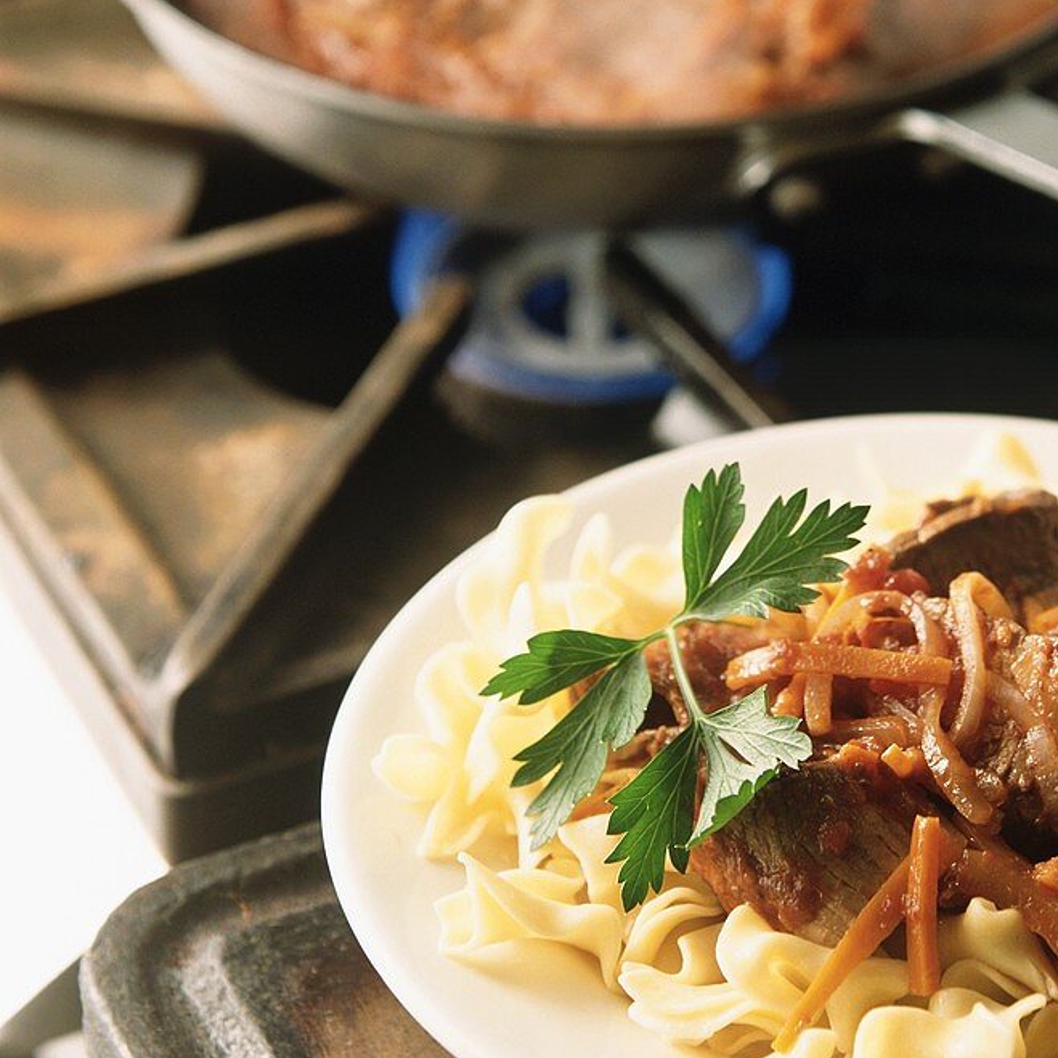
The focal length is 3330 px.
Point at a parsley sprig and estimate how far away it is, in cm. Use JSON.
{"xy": [625, 684], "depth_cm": 64.8}
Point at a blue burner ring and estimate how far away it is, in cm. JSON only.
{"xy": [570, 309], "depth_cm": 94.4}
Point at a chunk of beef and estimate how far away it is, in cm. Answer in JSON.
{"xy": [811, 845], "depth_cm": 63.8}
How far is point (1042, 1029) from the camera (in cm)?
62.5
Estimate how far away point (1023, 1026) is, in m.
0.625
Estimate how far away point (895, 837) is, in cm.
64.5
